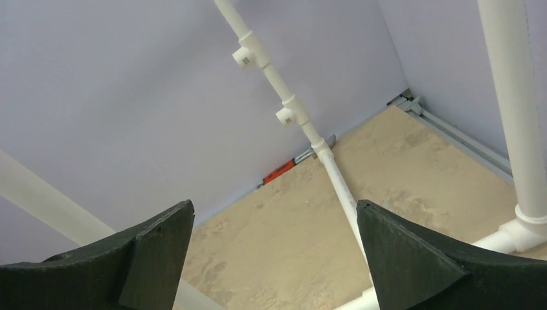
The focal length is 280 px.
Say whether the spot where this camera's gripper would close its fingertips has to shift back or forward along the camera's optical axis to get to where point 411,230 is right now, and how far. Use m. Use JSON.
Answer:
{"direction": "back", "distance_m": 0.049}

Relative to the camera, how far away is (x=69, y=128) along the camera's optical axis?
0.639m

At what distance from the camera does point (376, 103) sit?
702mm

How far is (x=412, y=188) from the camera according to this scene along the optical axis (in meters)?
0.470

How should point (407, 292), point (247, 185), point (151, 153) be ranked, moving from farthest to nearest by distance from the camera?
point (247, 185)
point (151, 153)
point (407, 292)

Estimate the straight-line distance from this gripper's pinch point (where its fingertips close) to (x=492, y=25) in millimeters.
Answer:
202

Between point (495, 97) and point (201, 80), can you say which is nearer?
point (495, 97)

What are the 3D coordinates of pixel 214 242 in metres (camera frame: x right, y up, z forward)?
(-0.155, -0.201, 0.677)

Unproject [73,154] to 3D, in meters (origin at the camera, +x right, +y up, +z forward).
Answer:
(-0.496, 0.011, 0.671)

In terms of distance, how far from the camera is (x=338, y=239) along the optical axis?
48.0 centimetres

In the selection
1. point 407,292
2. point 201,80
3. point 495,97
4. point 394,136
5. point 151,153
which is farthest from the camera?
point 151,153

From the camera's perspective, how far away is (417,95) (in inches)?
26.21

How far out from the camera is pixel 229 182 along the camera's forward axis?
2.510ft

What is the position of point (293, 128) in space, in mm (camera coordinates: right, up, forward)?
(38, 77, 710)

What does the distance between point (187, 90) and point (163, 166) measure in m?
0.214

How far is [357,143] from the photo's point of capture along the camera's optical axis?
637 mm

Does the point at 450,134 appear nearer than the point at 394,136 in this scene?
Yes

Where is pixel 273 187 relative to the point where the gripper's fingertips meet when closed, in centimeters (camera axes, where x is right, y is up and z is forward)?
(-1.2, -4.5, 55.3)

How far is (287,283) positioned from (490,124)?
16.30 inches

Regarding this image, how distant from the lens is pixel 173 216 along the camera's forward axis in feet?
0.391

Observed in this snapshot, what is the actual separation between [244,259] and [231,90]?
0.373 meters

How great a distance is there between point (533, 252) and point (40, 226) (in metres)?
1.045

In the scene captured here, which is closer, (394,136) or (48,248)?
(394,136)

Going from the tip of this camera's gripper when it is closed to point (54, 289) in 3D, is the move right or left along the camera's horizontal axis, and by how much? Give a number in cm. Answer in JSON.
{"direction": "left", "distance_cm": 4.3}

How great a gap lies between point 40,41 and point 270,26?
45.9 centimetres

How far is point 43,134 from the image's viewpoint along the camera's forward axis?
638mm

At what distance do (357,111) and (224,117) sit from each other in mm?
329
